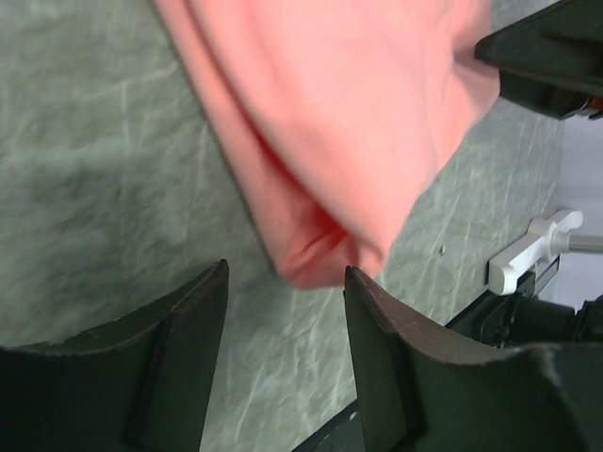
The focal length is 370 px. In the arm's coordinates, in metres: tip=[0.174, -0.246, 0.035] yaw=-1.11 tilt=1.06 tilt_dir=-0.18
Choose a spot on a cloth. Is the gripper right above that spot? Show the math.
Cloth: pixel (340, 103)
Spot straight below the gripper: (248, 263)
Gap right in the image: about 0.011 m
Gap up in the image: about 0.066 m
Image right, in the arm's axes = (cos(yaw), sin(yaw)) = (cos(-1.11), sin(-1.11)) = (0.445, -0.896)
Image up, in the arm's axes = (-sin(yaw), cos(yaw)) = (0.896, 0.445)
Move = gap right * image right + gap up * image up = 0.011 * (0.445, -0.896) + 0.066 * (0.896, 0.445) = (0.064, 0.020) m
Target = tip + move = (0.174, -0.246) + (0.064, 0.020) = (0.238, -0.226) m
Length of the move = sqrt(0.064^2 + 0.020^2) = 0.067 m
Lined up (within 0.02 m)? 0.067 >= 0.02, so no
